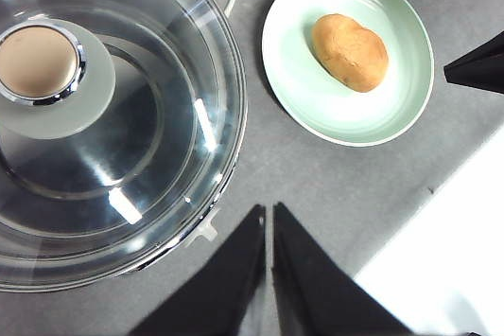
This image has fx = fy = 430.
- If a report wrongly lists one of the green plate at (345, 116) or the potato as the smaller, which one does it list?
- The green plate.
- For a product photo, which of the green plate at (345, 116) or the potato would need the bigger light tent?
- The green plate.
